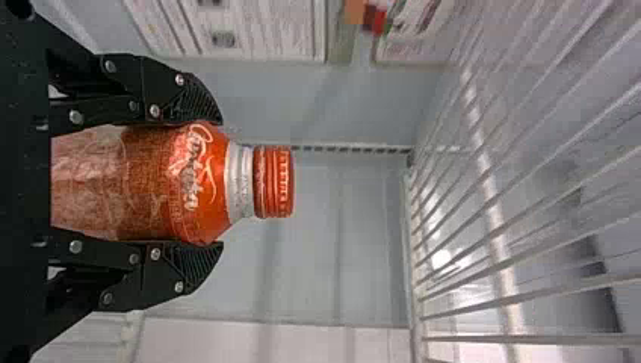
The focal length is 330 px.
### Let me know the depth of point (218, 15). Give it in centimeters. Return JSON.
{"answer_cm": 23.3}

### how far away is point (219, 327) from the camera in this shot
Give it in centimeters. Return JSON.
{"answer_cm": 32.2}

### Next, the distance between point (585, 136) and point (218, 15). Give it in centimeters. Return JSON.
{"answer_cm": 37.4}

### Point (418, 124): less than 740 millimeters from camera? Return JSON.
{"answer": true}

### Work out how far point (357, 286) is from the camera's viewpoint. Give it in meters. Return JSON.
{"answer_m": 0.354}

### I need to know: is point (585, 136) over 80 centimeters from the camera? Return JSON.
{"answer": false}

